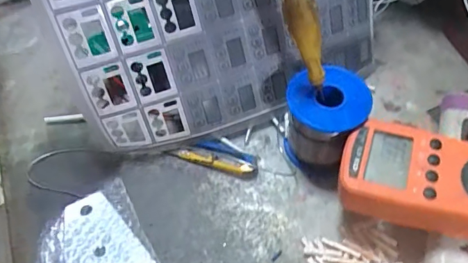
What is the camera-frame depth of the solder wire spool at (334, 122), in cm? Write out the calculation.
Opposite edges: (327, 64), (327, 168)
Real size across the line of sight ≈ 8.6 cm
Size in the image = 168 − 64 = 104 px
Focal length ≈ 430 px
Distance = focal length × real size ÷ size in the image = 430 × 8.6 ÷ 104 = 35.6 cm
